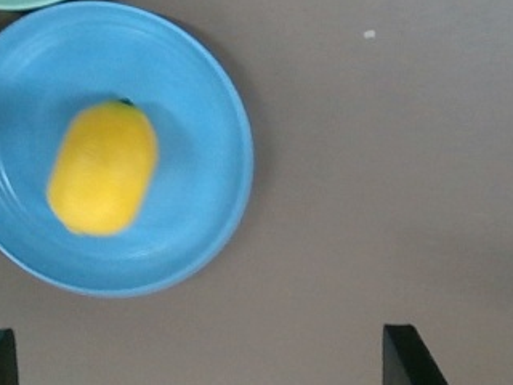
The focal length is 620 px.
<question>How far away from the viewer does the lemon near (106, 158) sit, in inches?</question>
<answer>About 14.2 inches.</answer>
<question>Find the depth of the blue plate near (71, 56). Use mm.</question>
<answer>About 403 millimeters.</answer>
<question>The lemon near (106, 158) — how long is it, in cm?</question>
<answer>About 8.4 centimeters.</answer>
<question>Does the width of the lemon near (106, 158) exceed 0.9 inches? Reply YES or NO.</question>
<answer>YES.</answer>
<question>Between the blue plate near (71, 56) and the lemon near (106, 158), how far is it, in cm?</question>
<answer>About 8.2 centimeters.</answer>
